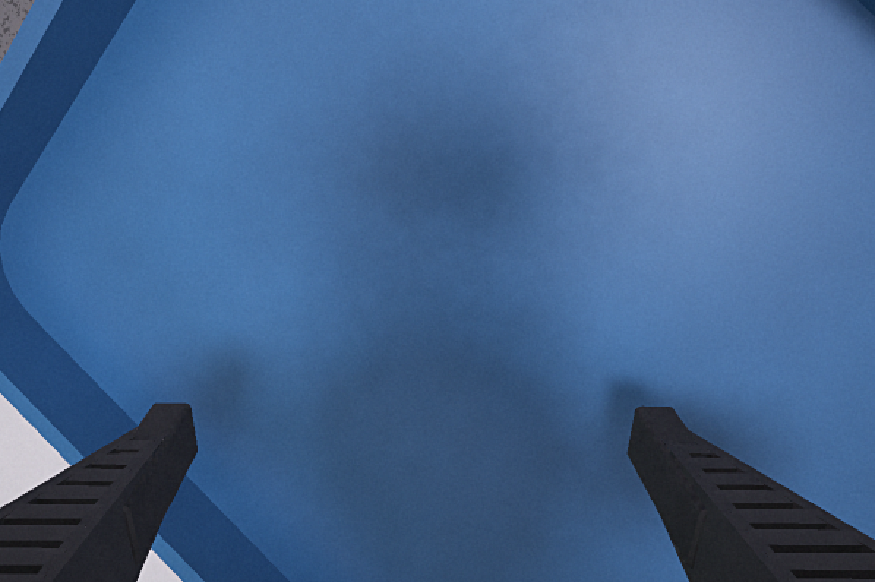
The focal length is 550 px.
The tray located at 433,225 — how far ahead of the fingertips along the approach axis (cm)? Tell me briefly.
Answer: 3.1 cm or so.
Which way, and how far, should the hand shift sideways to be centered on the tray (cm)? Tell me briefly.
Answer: Close to 0.5 cm right.
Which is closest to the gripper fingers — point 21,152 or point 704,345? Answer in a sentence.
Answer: That's point 704,345.
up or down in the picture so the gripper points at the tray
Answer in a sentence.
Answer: That's a move up.
